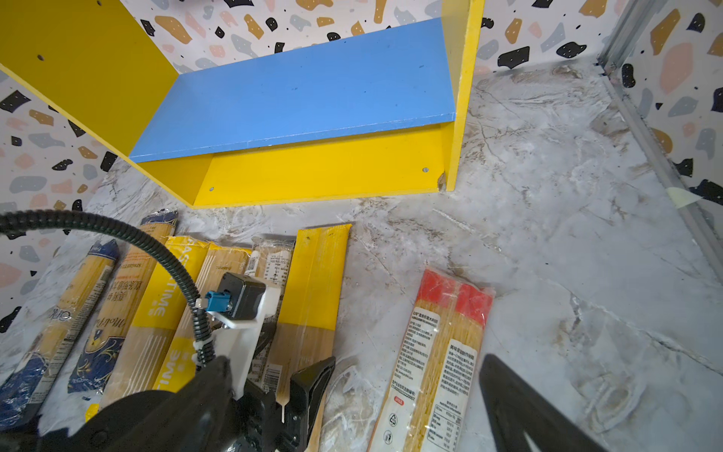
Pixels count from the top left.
the surface at <403, 232> or the surface at <101, 290> nearer to camera
=> the surface at <403, 232>
Need to know if the surface at <409, 284> is further from the camera than the surface at <461, 35>.
=> yes
So how far away from us is the surface at <261, 139> in this picture? (in mm)
=> 346 millimetres
How much further from the lens than the surface at <370, 406> is the surface at <201, 38>? (in mm)
=> 228 millimetres
